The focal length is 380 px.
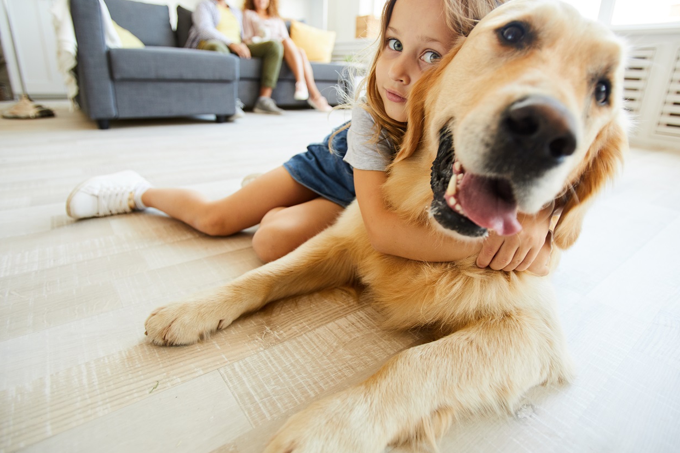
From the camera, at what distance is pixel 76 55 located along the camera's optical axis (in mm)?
3918

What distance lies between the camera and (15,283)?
4.21 ft

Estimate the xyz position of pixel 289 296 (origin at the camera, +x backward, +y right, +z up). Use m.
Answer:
(-1.29, -0.16, -0.23)

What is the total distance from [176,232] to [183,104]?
3302 millimetres

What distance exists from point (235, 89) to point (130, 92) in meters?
1.22

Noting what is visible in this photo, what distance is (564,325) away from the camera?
1189 mm

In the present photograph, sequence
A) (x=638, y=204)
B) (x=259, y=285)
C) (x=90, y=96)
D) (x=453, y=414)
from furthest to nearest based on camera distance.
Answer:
(x=90, y=96)
(x=638, y=204)
(x=259, y=285)
(x=453, y=414)

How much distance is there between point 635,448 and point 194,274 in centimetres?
133

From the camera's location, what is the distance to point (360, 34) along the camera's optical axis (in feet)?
6.68

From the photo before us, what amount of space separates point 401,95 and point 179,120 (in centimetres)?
448

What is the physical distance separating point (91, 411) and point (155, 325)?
0.74 ft

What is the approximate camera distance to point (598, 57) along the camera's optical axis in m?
0.85

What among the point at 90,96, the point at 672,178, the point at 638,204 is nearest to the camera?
the point at 638,204

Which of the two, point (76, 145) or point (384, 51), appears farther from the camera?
point (76, 145)

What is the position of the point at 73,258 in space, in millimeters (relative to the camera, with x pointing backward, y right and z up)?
(-1454, -975, -114)

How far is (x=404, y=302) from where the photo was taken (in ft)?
3.55

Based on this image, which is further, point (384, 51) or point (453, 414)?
point (384, 51)

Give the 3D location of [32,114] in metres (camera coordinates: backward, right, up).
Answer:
(-4.55, -3.56, 1.32)

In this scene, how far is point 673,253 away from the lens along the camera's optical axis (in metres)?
1.70

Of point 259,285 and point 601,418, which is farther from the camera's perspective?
point 259,285

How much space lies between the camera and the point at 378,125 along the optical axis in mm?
1273

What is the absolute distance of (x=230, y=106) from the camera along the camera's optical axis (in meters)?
4.80

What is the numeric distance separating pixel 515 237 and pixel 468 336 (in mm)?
290
